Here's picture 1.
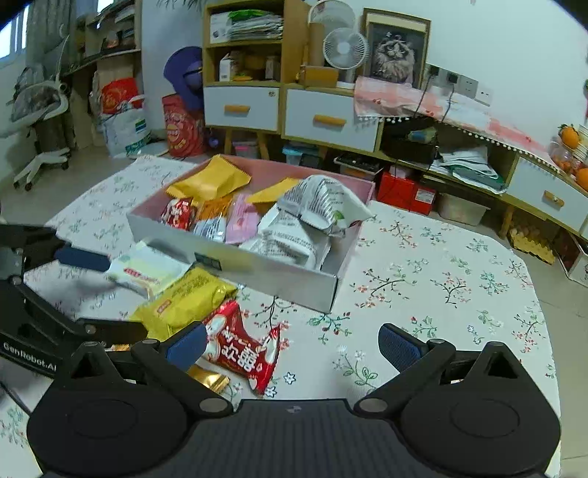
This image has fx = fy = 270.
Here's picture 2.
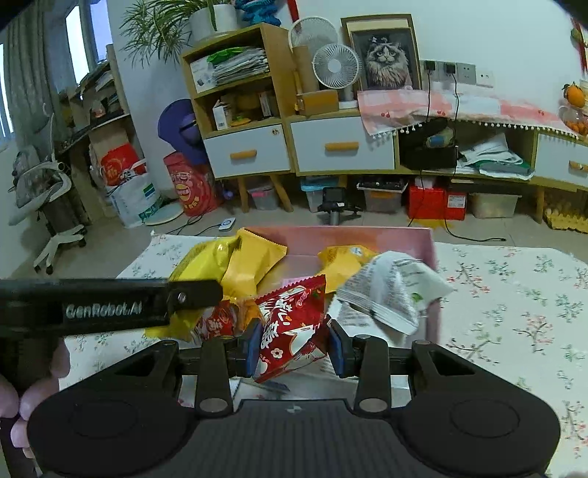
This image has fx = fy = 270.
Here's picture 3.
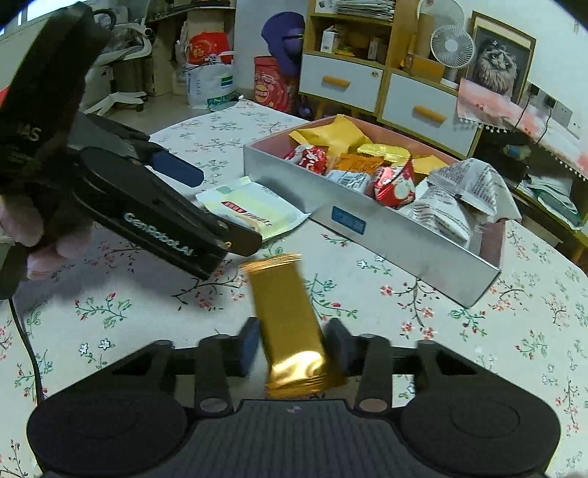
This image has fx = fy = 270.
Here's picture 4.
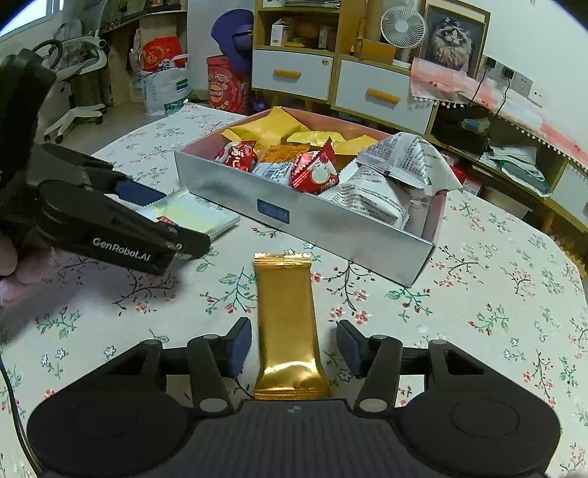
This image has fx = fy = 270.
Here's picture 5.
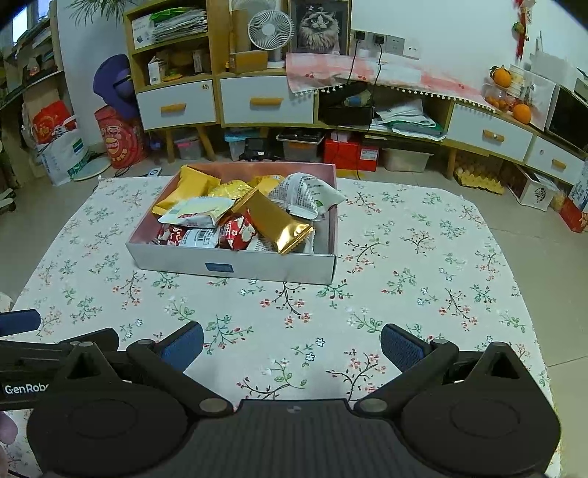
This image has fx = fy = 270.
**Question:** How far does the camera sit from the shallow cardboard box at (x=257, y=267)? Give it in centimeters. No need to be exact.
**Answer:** 29cm

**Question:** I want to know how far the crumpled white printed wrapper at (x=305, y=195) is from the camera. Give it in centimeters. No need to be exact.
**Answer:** 28cm

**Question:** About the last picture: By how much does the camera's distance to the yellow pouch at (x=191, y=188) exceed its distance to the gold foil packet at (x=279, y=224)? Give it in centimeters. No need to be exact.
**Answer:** 9cm

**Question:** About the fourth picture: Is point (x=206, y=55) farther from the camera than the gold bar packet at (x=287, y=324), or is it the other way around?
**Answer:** Point (x=206, y=55)

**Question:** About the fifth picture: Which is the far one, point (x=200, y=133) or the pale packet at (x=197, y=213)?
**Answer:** Point (x=200, y=133)

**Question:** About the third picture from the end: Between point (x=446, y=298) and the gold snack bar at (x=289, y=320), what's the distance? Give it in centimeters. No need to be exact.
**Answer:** 14cm

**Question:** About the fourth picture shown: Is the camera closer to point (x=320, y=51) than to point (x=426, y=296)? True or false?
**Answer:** False

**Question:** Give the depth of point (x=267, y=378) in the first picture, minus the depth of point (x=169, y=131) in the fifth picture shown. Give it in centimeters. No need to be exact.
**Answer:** -87cm

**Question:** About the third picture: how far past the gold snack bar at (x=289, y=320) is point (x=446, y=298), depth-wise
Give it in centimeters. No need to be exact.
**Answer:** 7cm

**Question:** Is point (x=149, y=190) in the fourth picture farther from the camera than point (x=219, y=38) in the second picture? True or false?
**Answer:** False

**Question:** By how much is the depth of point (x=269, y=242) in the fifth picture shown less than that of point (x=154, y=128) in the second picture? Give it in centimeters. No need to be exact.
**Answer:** 111cm

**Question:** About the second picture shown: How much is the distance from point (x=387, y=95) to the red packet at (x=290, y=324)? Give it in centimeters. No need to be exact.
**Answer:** 97cm

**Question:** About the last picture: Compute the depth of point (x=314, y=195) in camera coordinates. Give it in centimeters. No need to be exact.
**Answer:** 30cm

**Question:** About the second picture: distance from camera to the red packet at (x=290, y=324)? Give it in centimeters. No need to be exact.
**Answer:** 12cm

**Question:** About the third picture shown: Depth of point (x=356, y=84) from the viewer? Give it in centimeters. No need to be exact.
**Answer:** 89cm

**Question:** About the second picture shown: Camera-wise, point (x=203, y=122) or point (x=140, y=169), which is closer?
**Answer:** Point (x=203, y=122)

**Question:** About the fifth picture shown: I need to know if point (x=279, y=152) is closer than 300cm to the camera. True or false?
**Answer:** True

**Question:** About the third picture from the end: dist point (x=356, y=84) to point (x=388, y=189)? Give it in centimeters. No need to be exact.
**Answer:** 96cm

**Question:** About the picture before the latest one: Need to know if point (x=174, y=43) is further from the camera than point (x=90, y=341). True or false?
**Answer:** True

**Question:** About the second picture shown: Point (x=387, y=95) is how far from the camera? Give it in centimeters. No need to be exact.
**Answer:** 80cm

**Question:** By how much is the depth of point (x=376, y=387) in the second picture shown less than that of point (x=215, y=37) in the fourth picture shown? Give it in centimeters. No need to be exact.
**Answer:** 83cm

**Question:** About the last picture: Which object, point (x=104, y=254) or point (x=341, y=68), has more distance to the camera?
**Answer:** Point (x=341, y=68)

